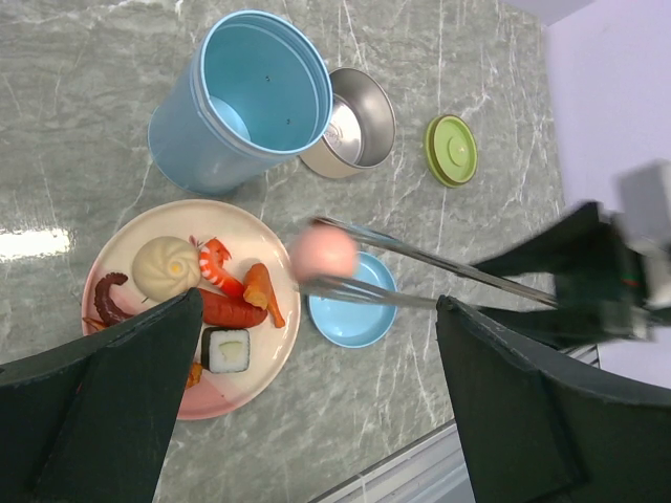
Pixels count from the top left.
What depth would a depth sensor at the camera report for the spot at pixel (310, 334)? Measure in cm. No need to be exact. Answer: 48 centimeters
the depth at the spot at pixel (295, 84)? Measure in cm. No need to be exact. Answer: 35 centimeters
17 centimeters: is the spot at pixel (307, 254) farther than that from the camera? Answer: yes
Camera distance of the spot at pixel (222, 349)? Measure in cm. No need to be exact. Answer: 38 centimeters
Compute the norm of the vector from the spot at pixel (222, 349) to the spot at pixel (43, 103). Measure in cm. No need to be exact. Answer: 26 centimeters
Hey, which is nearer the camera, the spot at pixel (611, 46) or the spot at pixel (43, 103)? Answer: the spot at pixel (43, 103)
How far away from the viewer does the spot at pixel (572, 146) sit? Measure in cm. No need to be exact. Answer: 90 centimeters
